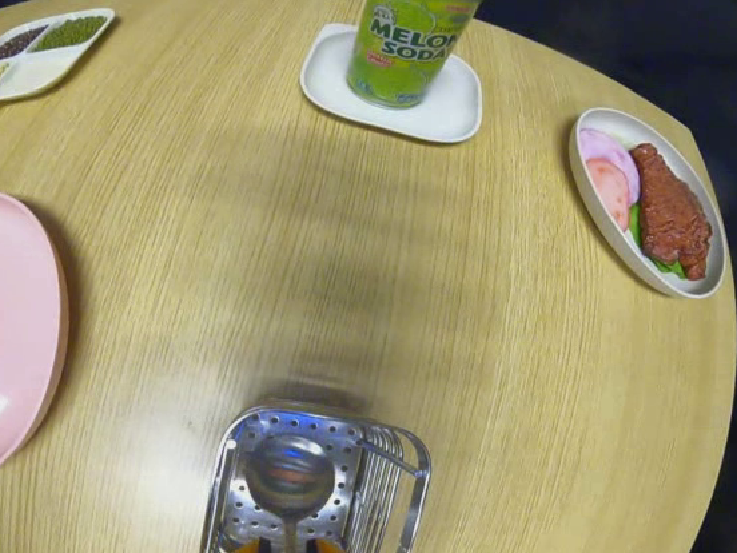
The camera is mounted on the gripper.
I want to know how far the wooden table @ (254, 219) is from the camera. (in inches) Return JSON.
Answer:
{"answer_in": 10.3}
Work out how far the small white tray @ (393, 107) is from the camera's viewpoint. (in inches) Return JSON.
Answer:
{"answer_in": 11.8}
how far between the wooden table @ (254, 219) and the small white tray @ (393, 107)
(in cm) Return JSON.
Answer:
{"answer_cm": 14.2}
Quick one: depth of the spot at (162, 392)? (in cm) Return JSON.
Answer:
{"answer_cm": 21.6}
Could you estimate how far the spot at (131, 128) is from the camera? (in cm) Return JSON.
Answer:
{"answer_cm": 26.5}
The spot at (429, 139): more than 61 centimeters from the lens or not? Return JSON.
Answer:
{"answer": false}
